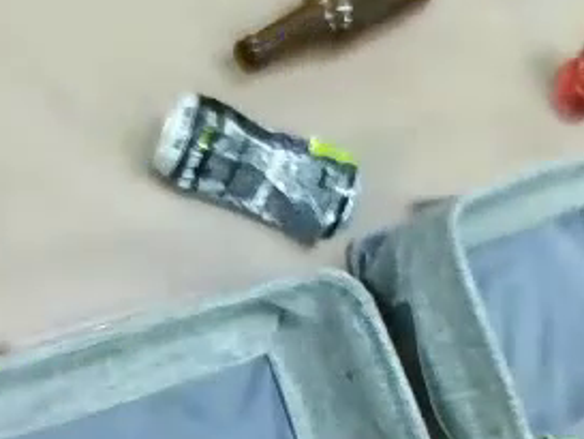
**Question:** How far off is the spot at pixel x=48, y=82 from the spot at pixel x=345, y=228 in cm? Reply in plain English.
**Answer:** The direct distance between the spot at pixel x=345, y=228 and the spot at pixel x=48, y=82 works out to 22.9 cm.

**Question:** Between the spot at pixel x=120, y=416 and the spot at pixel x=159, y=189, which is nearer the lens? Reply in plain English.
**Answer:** Looking at the spot at pixel x=159, y=189 and the spot at pixel x=120, y=416, what sits nearer the lens is the spot at pixel x=120, y=416.

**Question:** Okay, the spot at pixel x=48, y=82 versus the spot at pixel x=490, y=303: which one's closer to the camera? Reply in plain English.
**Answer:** Between the spot at pixel x=490, y=303 and the spot at pixel x=48, y=82, the nearer to the camera turns out to be the spot at pixel x=48, y=82.

